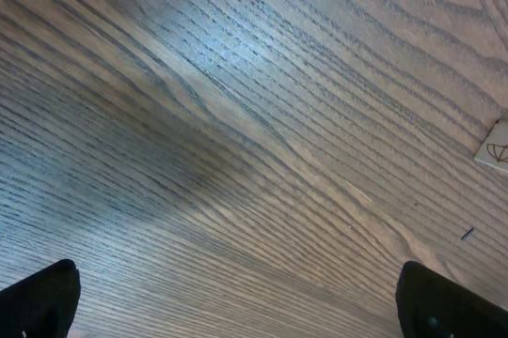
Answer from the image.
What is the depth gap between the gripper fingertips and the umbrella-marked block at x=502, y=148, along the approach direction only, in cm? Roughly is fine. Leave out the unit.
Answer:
12
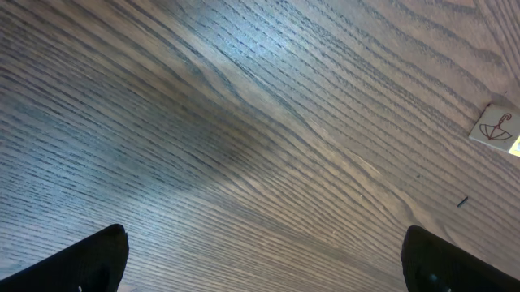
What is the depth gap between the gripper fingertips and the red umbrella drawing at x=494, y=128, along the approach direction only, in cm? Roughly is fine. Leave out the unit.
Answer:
12
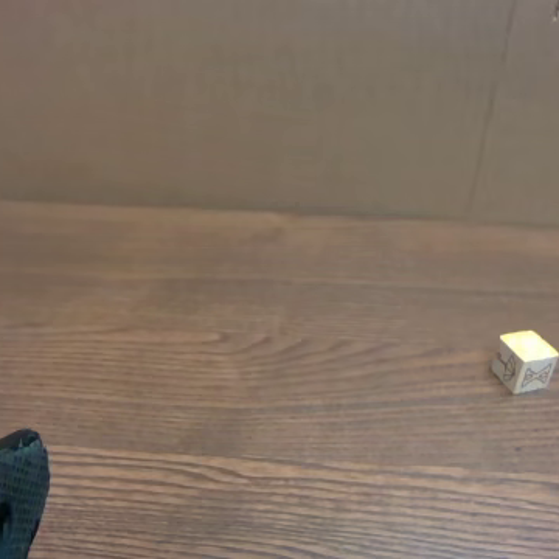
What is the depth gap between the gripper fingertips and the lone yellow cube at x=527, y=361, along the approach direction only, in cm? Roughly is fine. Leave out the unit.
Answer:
20
